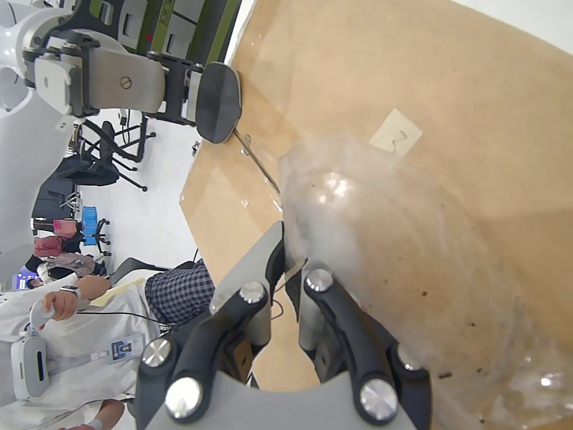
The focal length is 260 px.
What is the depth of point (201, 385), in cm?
5.8
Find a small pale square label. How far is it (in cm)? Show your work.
Pixel: (396, 133)
Opposite edges: (384, 150), (409, 119)
Apparent span = √((409 − 384)² + (150 − 119)²) = 40 px
Actual span ≈ 1.7 cm
Depth = focal length × actual span / apparent span = 260 × 1.7 / 40 = 11.1 cm
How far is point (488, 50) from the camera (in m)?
0.092
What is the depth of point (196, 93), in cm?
20.5
